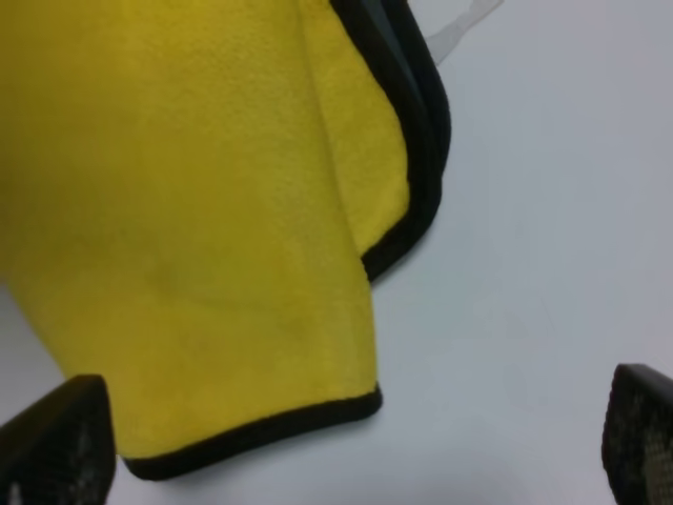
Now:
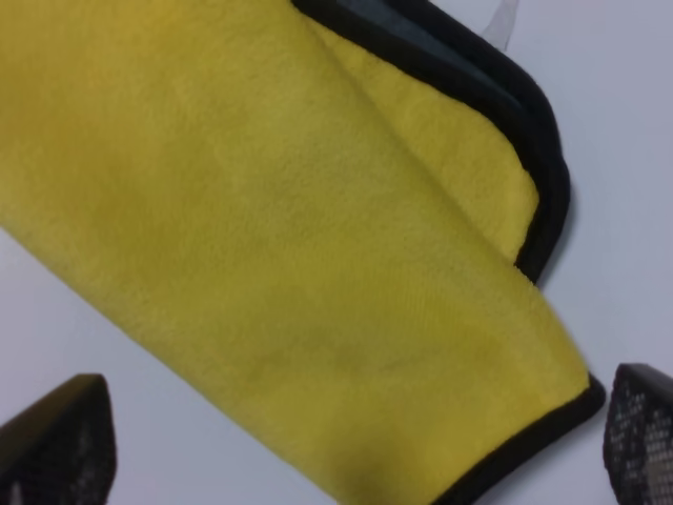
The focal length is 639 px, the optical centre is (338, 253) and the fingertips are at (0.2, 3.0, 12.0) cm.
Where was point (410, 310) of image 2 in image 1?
[251, 257]
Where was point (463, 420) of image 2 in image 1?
[252, 379]
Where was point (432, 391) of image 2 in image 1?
[235, 341]
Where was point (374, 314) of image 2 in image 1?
[216, 245]
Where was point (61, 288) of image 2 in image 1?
out of view
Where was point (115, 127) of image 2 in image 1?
out of view
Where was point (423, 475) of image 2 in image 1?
[189, 416]
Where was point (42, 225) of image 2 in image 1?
out of view
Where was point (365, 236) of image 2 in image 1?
[241, 166]
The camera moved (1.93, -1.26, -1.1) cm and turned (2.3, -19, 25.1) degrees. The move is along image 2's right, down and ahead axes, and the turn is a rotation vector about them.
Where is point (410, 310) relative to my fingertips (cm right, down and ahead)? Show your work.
In image 1: (251, 257)
Lens distortion: small
Corrected for the turn = (251, 257) rotated by (-2.3, 19, -25.1) degrees = (474, 273)
Parallax in x = 474 - 410 = 64 px
Pixels from centre = 474 - 338 = 136 px
Depth = (focal length · move right - pixels from centre · move ahead) / parallax = (639 · 1.93 - 136 · (-1.1)) / 64 = (1233.27 - (-149.6)) / 64 = 1382.87 / 64 = 21.6 cm
Right of the camera = (x - centre x) · depth / focal length = (410 - 338) · 21.6 / 639 = 2.4 cm
Down from the camera = (y - centre y) · depth / focal length = (310 - 253) · 21.6 / 639 = 1.9 cm
Offset = (right, down, depth) - fingertips = (2.4, 1.9, 21.6) - (0.2, 3.0, 12.0) = (2.2, -1.1, 9.6) cm
Between the fingers? no
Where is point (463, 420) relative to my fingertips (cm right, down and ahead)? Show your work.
In image 1: (252, 379)
Lens distortion: small
Corrected for the turn = (252, 379) rotated by (-2.3, 19, -25.1) degrees = (530, 387)
Parallax in x = 530 - 463 = 67 px
Pixels from centre = 530 - 338 = 192 px
Depth = (focal length · move right - pixels from centre · move ahead) / parallax = (639 · 1.93 - 192 · (-1.1)) / 67 = (1233.27 - (-211.2)) / 67 = 1444.47 / 67 = 21.6 cm
Right of the camera = (x - centre x) · depth / focal length = (463 - 338) · 21.6 / 639 = 4.2 cm
Down from the camera = (y - centre y) · depth / focal length = (420 - 253) · 21.6 / 639 = 5.6 cm
Offset = (right, down, depth) - fingertips = (4.2, 5.6, 21.6) - (0.2, 3.0, 12.0) = (4.0, 2.6, 9.6) cm
Between the fingers? no
